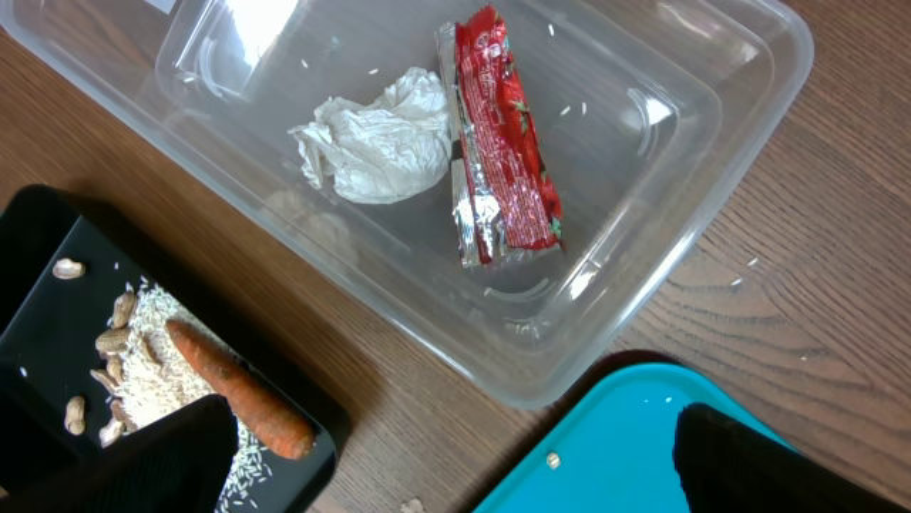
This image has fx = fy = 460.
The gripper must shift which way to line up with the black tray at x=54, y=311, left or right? left
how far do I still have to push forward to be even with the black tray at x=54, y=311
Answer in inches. 8.3
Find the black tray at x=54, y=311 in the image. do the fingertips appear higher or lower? lower
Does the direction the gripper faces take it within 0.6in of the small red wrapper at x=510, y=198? no
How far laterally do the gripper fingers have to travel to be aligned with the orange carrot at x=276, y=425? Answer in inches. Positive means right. -4.4
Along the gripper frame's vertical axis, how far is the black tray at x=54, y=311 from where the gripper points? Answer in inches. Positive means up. -4.3
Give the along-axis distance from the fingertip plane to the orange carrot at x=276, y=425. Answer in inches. 5.6
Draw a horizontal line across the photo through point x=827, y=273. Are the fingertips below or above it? below
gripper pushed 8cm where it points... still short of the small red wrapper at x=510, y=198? yes
